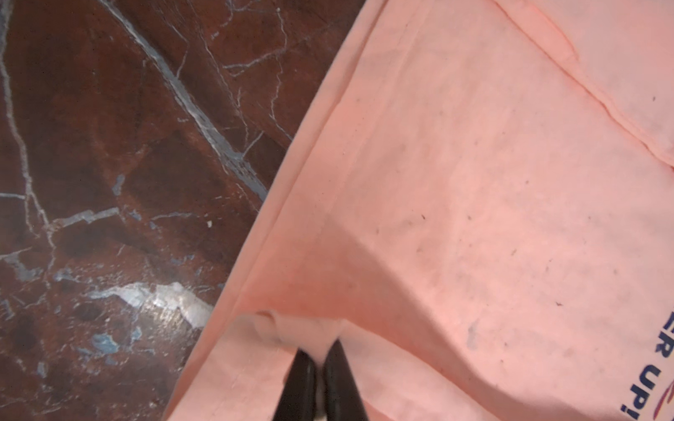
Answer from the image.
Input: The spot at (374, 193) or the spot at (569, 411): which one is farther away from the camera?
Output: The spot at (569, 411).
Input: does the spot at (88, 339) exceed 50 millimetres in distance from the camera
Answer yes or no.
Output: Yes.
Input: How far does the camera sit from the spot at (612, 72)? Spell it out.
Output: One hundred forty-eight millimetres.
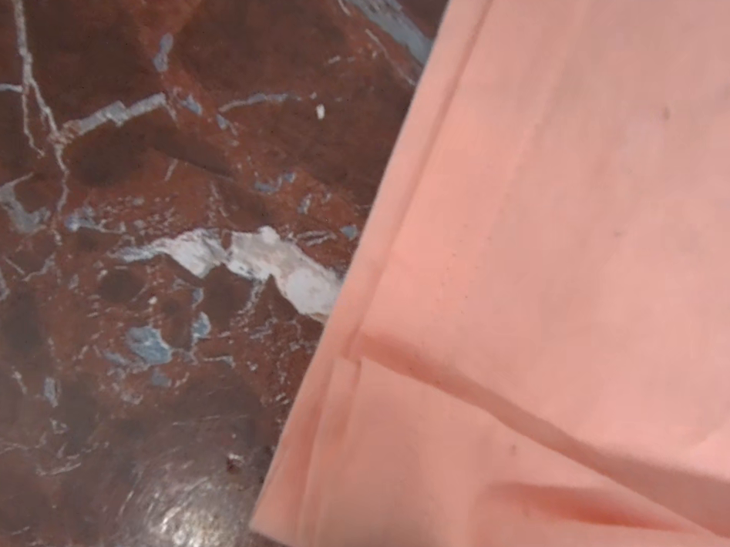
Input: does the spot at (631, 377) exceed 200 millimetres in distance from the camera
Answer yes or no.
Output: No.
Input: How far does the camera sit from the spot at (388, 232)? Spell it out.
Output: One hundred twenty-one millimetres.
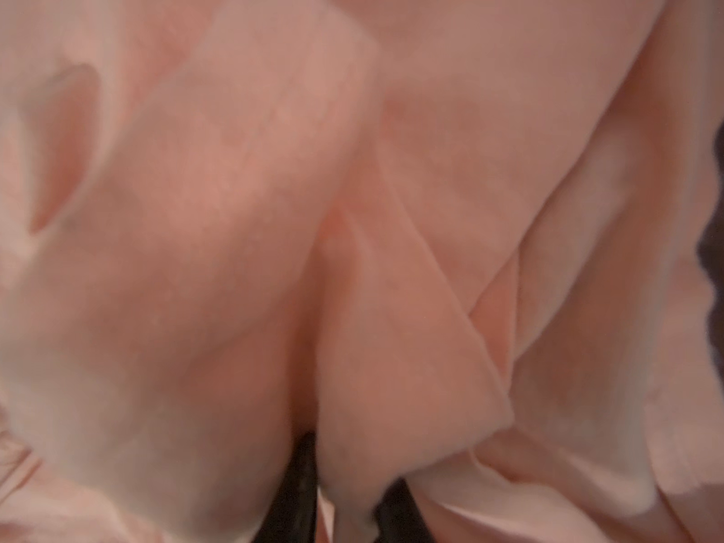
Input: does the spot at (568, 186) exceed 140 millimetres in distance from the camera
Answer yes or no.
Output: No.
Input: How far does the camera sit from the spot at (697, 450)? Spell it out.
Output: Ninety-two millimetres.
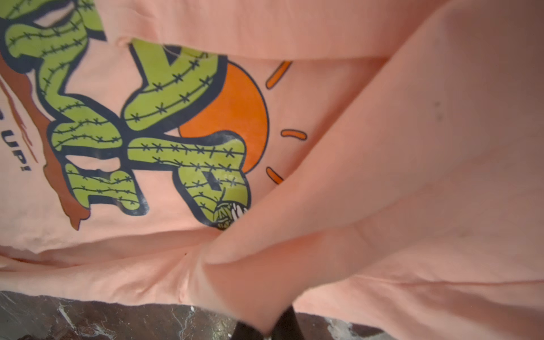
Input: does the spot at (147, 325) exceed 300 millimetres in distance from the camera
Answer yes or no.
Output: No.
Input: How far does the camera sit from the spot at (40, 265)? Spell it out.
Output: Two hundred two millimetres.
